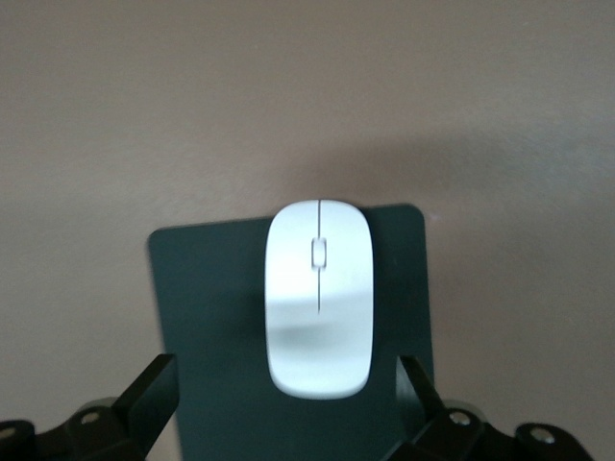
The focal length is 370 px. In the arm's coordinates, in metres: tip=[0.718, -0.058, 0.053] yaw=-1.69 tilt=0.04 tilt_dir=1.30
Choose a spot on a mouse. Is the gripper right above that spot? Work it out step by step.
Mouse: at (319, 256)
Where the gripper would land: (294, 344)
Offset right in the image ≈ 0.014 m
Offset up in the image ≈ 0.048 m
Image right, in the arm's axes = (cos(yaw), sin(yaw)) = (cos(-1.69), sin(-1.69)) = (-0.119, -0.993)
Image up, in the arm's axes = (-sin(yaw), cos(yaw)) = (0.993, -0.119)
Move = offset right × image right + offset up × image up = 0.014 × (-0.119, -0.993) + 0.048 × (0.993, -0.119) = (0.046, -0.020) m
Target = tip + move = (0.718, -0.058) + (0.046, -0.020) = (0.764, -0.078) m
Length of the move = √(0.046² + (-0.020)²) = 0.050 m
Lined up (within 0.02 m)? 0.050 ≥ 0.02, so no
